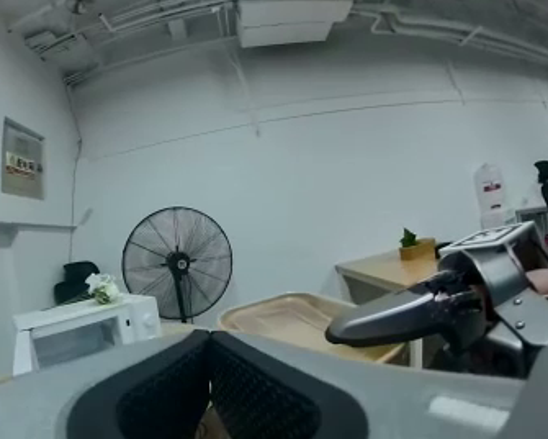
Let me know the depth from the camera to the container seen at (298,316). 24.9 centimetres
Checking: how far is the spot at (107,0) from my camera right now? 124.2 centimetres
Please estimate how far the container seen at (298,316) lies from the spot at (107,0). 243.2 centimetres
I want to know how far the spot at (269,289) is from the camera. 209.7 centimetres
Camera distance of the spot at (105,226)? 183.7 centimetres
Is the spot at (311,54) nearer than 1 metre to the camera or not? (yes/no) no
